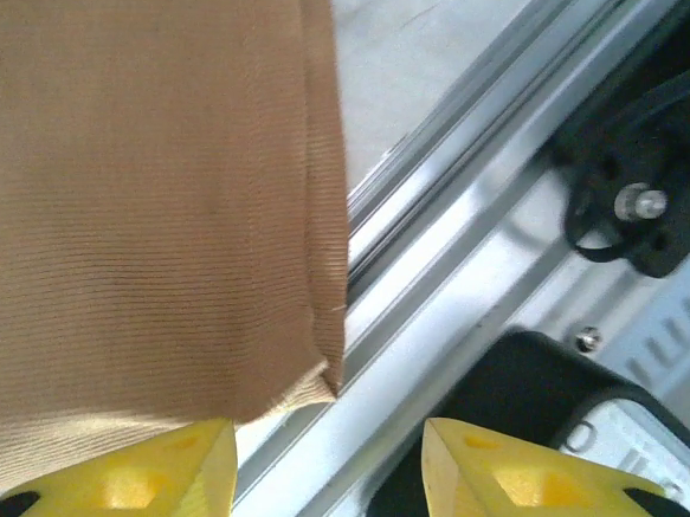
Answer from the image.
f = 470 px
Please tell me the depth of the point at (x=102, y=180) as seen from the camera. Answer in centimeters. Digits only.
12.2

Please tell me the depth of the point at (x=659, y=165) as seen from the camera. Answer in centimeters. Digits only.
16.3

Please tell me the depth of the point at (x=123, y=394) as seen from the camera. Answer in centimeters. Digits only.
12.5

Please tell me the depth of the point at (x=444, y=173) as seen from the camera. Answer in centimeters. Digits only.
15.2

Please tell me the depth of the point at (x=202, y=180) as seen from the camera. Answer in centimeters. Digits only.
12.9

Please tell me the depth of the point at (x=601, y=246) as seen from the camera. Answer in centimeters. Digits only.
17.2

